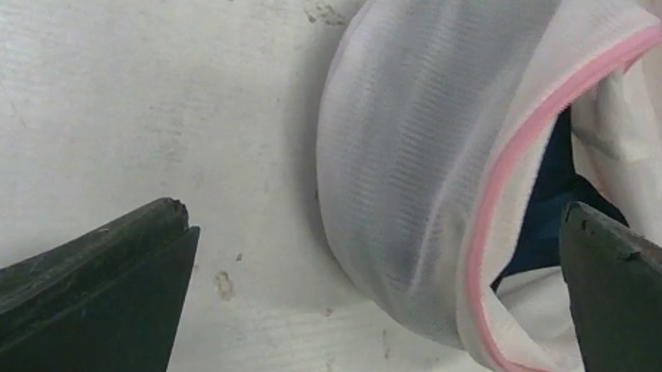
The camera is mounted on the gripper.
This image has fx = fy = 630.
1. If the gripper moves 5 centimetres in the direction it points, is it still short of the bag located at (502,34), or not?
Yes.
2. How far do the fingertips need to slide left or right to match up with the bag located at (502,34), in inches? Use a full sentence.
The left/right displacement of the bag located at (502,34) relative to the tool tip is 1.7 inches right.
